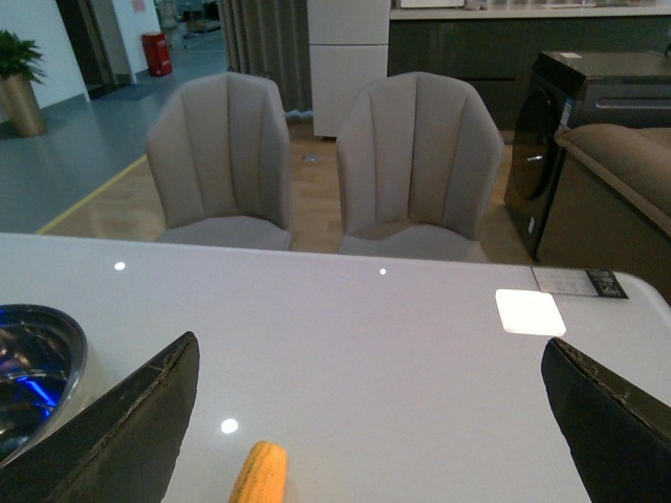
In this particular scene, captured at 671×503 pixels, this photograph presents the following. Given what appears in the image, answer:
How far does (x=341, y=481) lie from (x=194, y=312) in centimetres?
35.4

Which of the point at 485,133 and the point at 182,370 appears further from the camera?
the point at 485,133

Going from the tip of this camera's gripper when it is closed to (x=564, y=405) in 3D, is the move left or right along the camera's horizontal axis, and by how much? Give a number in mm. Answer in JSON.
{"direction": "right", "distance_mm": 43}

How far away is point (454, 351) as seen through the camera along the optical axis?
57.7 cm

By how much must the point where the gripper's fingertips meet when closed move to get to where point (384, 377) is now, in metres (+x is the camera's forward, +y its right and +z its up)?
(0.438, 0.055, -0.134)

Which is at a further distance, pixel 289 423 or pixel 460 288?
pixel 460 288

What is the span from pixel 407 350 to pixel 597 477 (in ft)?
1.664

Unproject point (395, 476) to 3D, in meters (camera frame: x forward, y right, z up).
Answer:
(0.425, 0.061, -0.225)

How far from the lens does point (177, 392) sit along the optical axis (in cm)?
8.7

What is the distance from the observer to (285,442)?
45.5cm

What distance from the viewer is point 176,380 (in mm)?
86

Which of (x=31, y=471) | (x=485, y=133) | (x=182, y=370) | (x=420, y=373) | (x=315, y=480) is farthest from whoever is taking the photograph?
(x=485, y=133)

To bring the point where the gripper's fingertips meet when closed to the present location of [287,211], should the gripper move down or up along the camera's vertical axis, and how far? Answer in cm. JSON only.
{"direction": "up", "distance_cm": 15.9}

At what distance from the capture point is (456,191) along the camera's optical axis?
3.848 feet

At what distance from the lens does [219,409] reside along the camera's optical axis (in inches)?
19.48

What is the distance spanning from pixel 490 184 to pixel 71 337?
1015 millimetres

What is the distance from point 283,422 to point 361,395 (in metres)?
0.100

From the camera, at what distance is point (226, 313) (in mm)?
649

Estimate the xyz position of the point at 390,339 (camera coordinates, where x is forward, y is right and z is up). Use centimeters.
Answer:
(59.9, 7.8, -11.8)

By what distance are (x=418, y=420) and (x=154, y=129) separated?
3.386ft

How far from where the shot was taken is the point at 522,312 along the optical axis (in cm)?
64.1

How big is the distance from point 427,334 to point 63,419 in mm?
445

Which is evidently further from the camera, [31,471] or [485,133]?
[485,133]

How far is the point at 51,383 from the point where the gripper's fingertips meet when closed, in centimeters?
46.8

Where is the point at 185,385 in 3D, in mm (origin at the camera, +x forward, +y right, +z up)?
(91, -33, -28)

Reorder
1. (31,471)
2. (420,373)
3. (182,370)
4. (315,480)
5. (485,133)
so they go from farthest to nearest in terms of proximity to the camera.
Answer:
(485,133)
(420,373)
(315,480)
(182,370)
(31,471)

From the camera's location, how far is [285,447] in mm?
449
